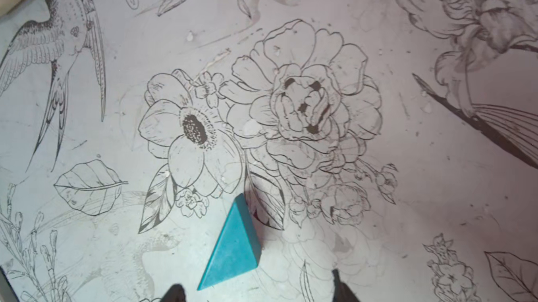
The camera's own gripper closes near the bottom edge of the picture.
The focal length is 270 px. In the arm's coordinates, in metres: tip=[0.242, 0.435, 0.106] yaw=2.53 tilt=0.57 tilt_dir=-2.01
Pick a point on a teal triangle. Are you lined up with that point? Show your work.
Teal triangle: pixel (236, 252)
Spot straight below the gripper: (274, 238)
Offset right in the picture ≈ -0.020 m
Offset up in the picture ≈ -0.002 m
Picture right, in the arm's axes = (cos(yaw), sin(yaw)) = (cos(2.53), sin(2.53)) = (-0.819, 0.574)
Picture up, in the arm's axes = (-sin(yaw), cos(yaw)) = (-0.574, -0.819)
Move = offset right · picture right + offset up · picture up = -0.020 · (-0.819, 0.574) + (-0.002) · (-0.574, -0.819) = (0.018, -0.010) m
Target = tip + move = (0.242, 0.435) + (0.018, -0.010) = (0.260, 0.425) m
Distance to move = √(0.018² + (-0.010)²) = 0.021 m
Lined up (within 0.02 m)? 0.021 ≥ 0.02, so no
